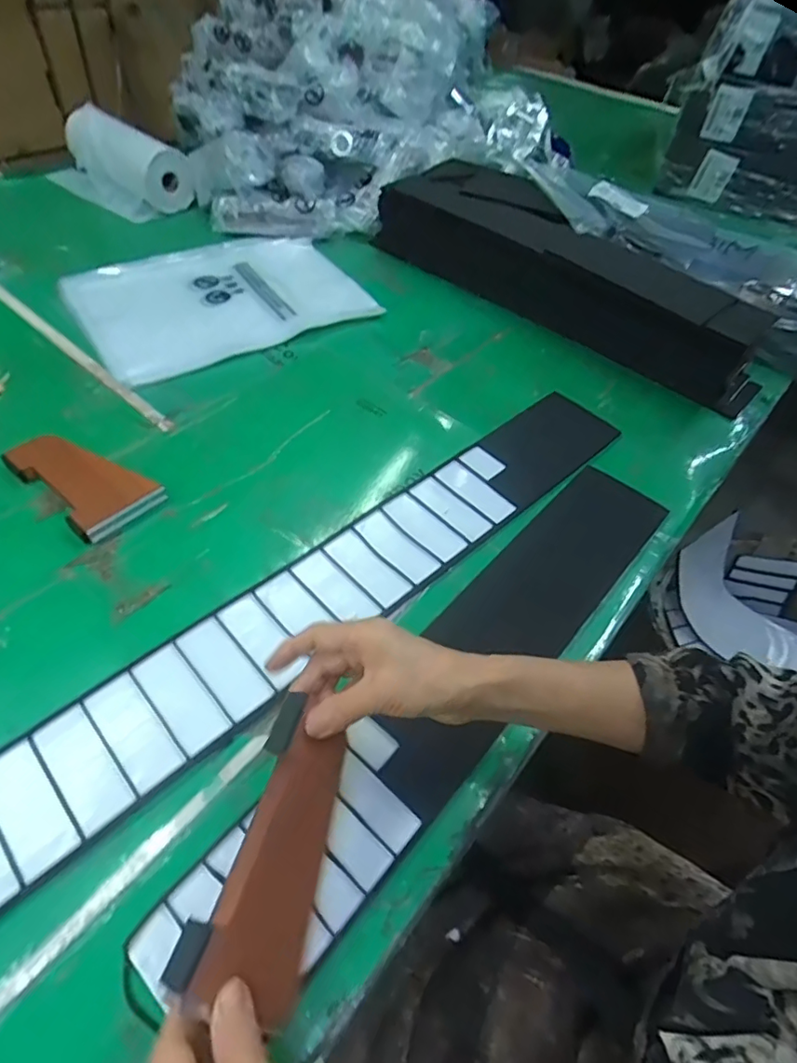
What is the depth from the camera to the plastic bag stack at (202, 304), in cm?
77.5
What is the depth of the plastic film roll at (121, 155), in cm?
94.7
